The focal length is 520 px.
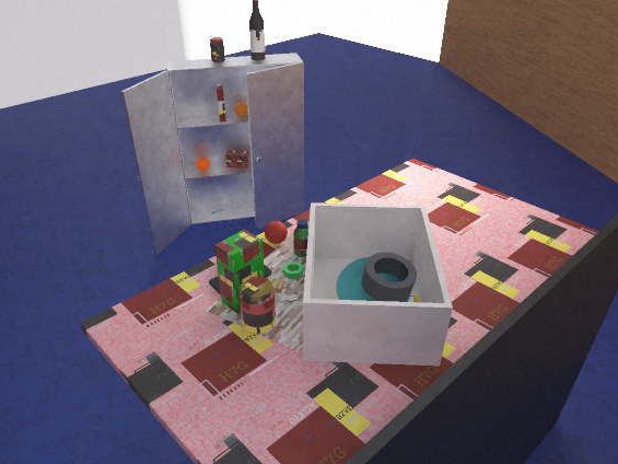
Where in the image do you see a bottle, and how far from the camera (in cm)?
(301, 238), 143.1 cm

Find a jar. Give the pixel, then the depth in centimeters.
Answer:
(257,304), 115.7 centimeters

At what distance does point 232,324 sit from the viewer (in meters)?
1.24

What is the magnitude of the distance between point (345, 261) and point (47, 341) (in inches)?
63.63

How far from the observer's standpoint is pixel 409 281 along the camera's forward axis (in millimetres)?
1112

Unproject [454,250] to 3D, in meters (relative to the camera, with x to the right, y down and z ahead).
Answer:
(0.418, 0.054, 1.504)

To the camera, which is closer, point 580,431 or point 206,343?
point 206,343

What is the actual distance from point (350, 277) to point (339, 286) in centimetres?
3.6

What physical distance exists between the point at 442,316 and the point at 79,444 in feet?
5.03

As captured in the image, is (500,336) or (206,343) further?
(206,343)

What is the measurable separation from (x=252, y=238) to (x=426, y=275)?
0.43 metres

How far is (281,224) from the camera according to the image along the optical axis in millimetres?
1493

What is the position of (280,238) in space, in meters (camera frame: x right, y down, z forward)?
(-0.081, 0.019, 1.486)

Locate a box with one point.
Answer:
[237, 265]

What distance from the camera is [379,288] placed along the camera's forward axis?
1.10m

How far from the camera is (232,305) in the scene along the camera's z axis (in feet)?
4.17

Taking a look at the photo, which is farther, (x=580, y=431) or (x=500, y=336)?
(x=580, y=431)

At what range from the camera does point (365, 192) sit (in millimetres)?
1787

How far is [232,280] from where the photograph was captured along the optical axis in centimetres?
121.7

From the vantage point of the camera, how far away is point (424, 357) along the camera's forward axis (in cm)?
112.0
